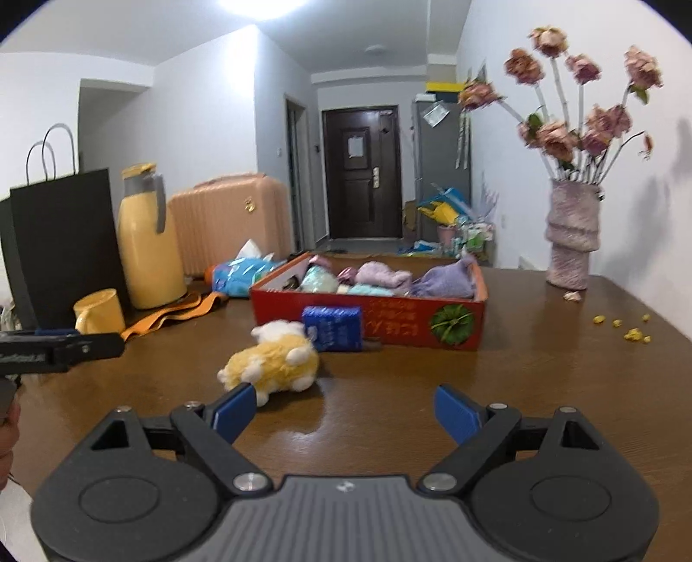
Question: How wide do my fingers need to spread to hold the blue tissue pack located at (333, 326)? Give it in mm. Tell me briefly.
Answer: Roughly 72 millimetres.

Question: If I drew a straight line from the blue tissue pack located at (333, 326) to the red cardboard box located at (389, 320), how long would it be? Give it in mm. Tell me briefly.
Answer: 72 millimetres or so.

